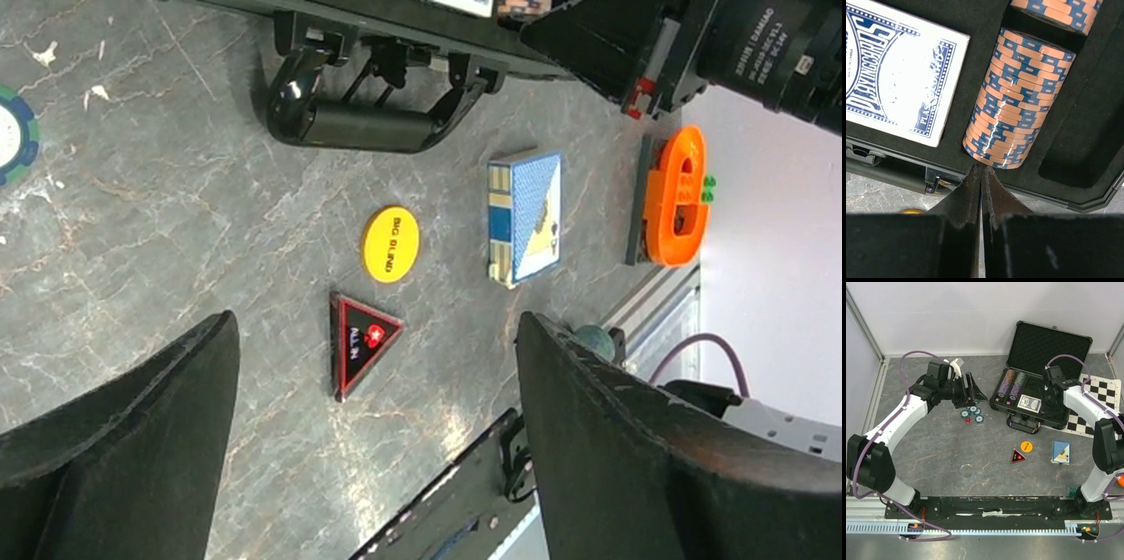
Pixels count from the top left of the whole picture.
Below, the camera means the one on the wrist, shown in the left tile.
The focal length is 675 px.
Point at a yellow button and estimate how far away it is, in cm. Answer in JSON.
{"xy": [391, 244], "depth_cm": 42.2}
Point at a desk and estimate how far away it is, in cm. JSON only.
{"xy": [106, 268], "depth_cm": 29.8}
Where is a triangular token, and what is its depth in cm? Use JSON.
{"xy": [361, 336], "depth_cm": 41.1}
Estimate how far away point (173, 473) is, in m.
0.099
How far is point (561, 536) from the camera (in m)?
0.110
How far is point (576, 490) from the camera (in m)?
0.101
